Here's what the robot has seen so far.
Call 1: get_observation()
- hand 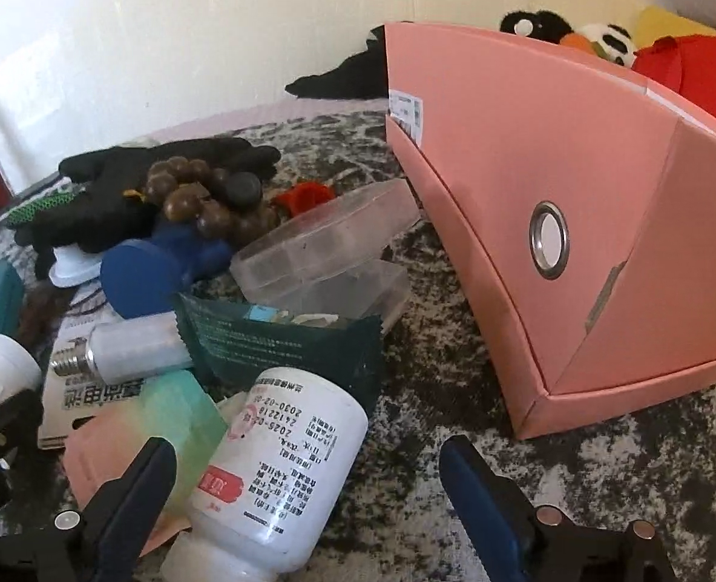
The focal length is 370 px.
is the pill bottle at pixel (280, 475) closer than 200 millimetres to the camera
Yes

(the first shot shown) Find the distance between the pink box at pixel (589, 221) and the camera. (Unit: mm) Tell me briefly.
Approximately 93 millimetres.

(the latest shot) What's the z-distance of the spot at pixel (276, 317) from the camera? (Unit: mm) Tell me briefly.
Roughly 130 millimetres.

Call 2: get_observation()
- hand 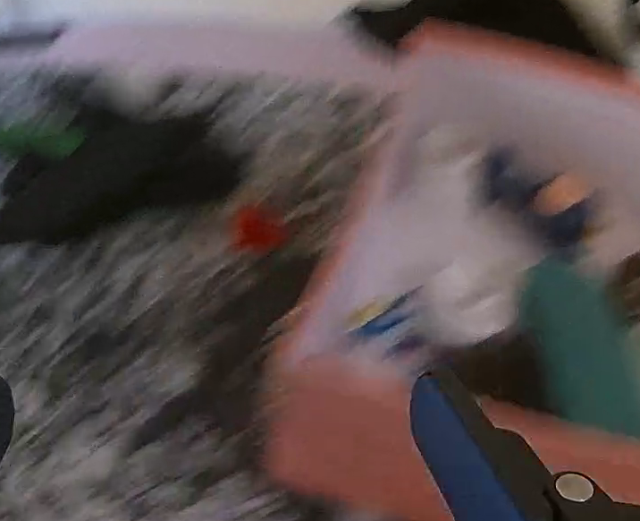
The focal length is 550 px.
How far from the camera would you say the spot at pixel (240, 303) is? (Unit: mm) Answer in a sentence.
The spot at pixel (240, 303) sits about 384 millimetres away.

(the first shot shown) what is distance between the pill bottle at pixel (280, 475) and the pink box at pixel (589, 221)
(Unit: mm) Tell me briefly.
roughly 117 millimetres

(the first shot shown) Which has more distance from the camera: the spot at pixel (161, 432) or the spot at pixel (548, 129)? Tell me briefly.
Looks like the spot at pixel (161, 432).

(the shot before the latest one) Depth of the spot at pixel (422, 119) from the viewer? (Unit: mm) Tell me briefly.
Approximately 249 millimetres.

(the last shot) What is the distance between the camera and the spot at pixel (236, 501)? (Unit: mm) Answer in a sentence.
The spot at pixel (236, 501) sits about 289 millimetres away.

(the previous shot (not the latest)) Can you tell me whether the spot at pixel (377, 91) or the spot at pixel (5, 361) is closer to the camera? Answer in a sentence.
The nearer one is the spot at pixel (5, 361).

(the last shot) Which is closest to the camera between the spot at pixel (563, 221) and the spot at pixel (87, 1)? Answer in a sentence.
The spot at pixel (563, 221) is closest.

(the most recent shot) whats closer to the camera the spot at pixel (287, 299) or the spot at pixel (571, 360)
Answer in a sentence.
That's the spot at pixel (571, 360).

